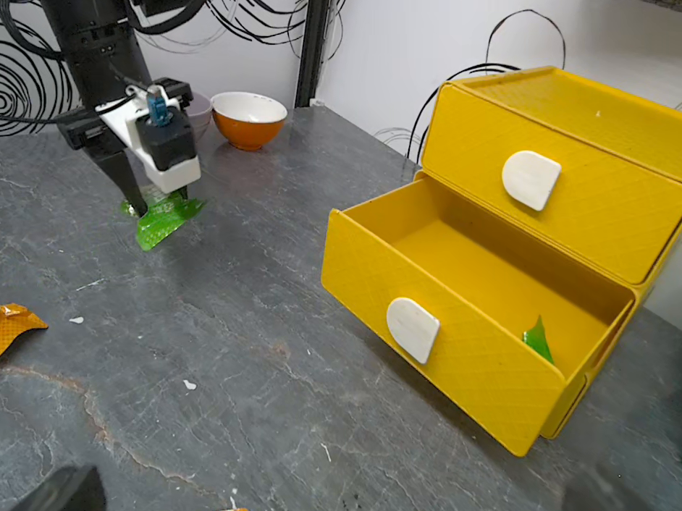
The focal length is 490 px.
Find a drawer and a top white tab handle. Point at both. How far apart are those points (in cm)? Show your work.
Drawer: at (604, 206), depth: about 32.5 cm
Top white tab handle: at (527, 173), depth: about 34.7 cm
Difference in the image plane: about 4.8 cm
Depth difference = 34.7 - 32.5 = 2.2 cm
Total distance = sqrt(difference in the image plane^2 + depth difference^2) = sqrt(4.8^2 + 2.2^2) = 5.3 cm
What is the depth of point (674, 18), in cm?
55.6
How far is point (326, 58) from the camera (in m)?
1.001
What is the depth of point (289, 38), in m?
0.961
